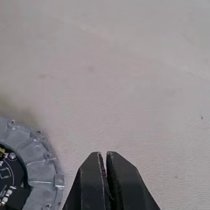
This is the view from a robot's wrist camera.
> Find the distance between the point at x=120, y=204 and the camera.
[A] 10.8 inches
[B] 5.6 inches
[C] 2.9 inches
[C] 2.9 inches
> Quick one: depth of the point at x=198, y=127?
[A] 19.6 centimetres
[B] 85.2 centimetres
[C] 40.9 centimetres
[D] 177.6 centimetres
[A] 19.6 centimetres
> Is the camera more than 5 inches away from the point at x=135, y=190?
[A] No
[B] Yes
[A] No
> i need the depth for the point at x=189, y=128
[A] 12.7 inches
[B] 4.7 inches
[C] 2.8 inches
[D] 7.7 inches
[D] 7.7 inches
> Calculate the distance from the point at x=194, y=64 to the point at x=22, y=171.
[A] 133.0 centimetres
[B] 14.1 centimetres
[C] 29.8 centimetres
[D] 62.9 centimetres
[B] 14.1 centimetres
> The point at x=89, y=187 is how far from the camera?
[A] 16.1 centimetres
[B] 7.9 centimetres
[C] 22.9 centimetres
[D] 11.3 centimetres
[B] 7.9 centimetres
